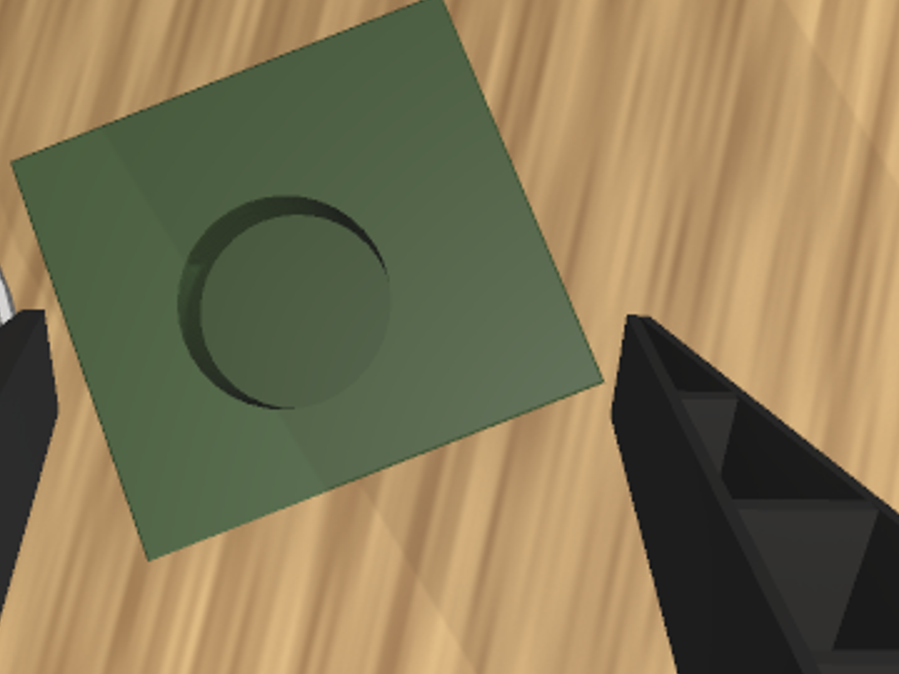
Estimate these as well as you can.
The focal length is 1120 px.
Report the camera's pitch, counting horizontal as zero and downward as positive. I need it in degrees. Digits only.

87

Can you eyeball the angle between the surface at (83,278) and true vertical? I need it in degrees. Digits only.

90

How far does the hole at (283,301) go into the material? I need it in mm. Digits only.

20

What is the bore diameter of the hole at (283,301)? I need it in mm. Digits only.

35

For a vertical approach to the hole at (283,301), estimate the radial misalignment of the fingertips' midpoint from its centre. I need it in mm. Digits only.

15

